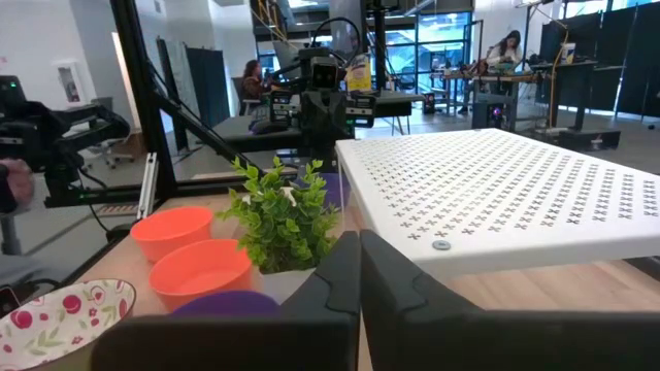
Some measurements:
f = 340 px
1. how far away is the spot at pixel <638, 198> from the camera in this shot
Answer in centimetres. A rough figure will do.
22 cm.
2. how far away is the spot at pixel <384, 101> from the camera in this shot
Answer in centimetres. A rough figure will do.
115 cm.
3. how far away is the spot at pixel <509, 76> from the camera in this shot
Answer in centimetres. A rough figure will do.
393 cm.
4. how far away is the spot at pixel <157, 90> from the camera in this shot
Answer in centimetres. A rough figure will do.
70 cm.
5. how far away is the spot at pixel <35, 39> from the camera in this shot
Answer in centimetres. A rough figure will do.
348 cm.
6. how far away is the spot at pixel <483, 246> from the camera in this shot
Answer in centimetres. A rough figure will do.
18 cm.
